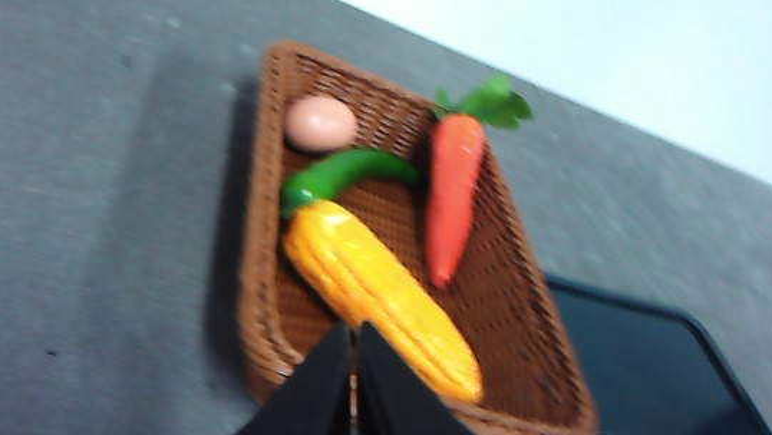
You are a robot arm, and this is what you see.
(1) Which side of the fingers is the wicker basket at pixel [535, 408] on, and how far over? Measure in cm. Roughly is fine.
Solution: Right by 10 cm
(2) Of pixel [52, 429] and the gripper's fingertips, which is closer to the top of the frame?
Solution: The gripper's fingertips
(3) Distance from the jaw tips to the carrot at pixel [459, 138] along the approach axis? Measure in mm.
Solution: 362 mm
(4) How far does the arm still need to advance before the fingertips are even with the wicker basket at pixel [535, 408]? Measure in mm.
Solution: 183 mm
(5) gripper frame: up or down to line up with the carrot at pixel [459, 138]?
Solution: Down
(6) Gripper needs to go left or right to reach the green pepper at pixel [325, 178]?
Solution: Left
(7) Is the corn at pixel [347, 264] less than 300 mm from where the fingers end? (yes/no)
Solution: Yes
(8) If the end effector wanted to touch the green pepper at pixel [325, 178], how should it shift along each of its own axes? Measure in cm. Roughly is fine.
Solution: Left by 2 cm / down by 7 cm / forward by 29 cm
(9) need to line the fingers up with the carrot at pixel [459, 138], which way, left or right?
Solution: Right
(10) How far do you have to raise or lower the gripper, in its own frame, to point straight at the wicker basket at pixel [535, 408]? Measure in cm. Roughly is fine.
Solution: Down by 17 cm
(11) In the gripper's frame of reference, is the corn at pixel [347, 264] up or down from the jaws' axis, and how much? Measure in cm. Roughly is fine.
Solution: Down by 9 cm
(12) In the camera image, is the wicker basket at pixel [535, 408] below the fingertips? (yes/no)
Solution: Yes
